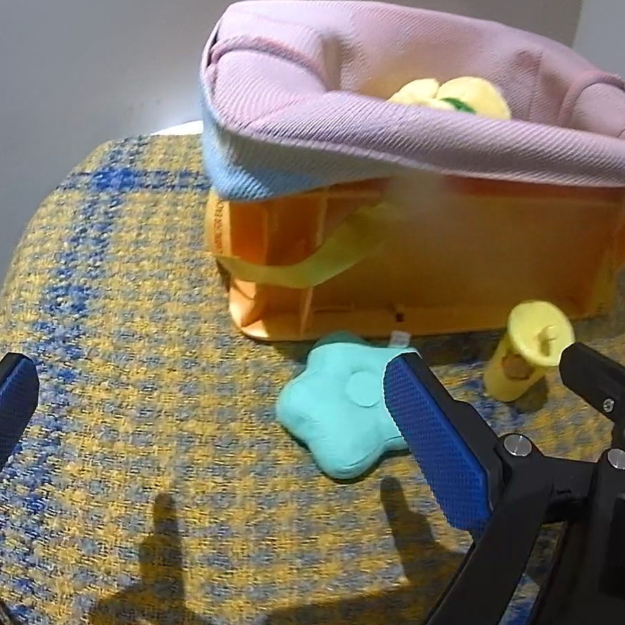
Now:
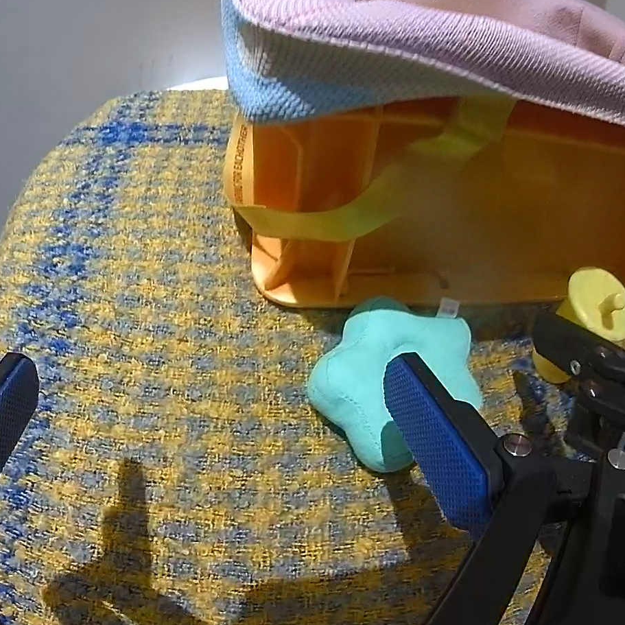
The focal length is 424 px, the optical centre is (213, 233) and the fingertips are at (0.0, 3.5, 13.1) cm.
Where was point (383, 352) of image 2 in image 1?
[341, 378]
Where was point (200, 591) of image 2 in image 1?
[191, 579]
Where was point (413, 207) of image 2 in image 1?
[366, 255]
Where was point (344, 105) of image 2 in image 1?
[296, 188]
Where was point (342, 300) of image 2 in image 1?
[307, 334]
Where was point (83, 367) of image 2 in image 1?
[87, 393]
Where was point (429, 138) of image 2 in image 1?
[370, 206]
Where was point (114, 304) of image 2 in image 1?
[113, 339]
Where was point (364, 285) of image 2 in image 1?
[326, 320]
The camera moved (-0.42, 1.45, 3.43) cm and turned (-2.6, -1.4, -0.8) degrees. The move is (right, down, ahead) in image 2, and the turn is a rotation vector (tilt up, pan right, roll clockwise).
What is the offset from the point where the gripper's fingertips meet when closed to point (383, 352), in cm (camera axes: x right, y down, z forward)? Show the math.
Match in image 1: (341, 378)
Lens distortion: too large to triangulate
Depth ≈ 15.9 cm
Right of the camera ≈ 7.0 cm
Down from the camera ≈ 4.9 cm
From the fingertips = (right, down, depth) - fingertips = (7.0, 4.9, 15.9) - (0.0, 3.5, 13.1) = (7.0, 1.4, 2.8) cm
Between the fingers? no
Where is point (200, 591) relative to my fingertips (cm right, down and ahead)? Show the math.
Match in image 1: (191, 579)
Lens distortion: too large to triangulate
Depth ≈ 11.2 cm
Right of the camera ≈ -0.4 cm
Down from the camera ≈ 13.0 cm
From the fingertips = (right, down, depth) - fingertips = (-0.4, 13.0, 11.2) - (0.0, 3.5, 13.1) = (-0.4, 9.5, -1.9) cm
Between the fingers? no
